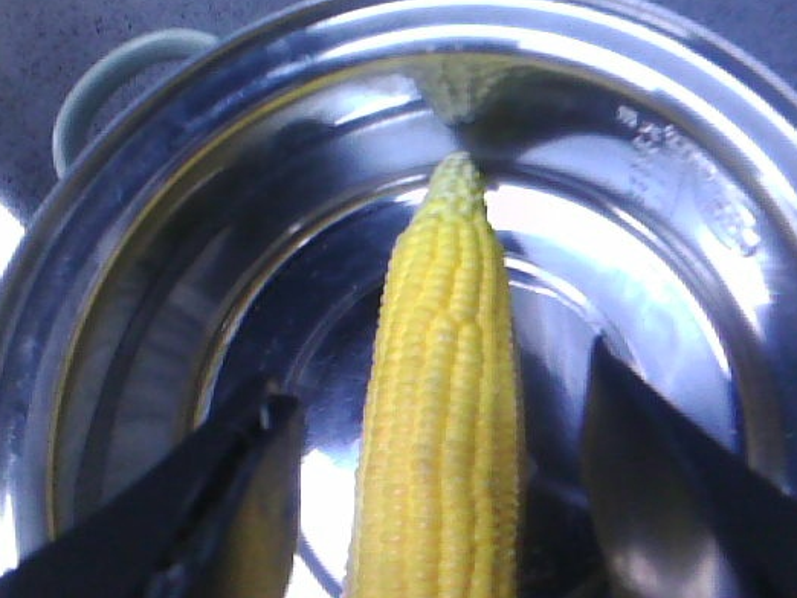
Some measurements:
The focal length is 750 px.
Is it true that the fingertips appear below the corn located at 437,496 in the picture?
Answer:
No
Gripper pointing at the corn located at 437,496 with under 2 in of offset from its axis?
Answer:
No
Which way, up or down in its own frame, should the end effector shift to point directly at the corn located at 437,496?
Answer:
Down
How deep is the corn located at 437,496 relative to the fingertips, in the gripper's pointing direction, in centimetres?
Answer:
6.7 cm
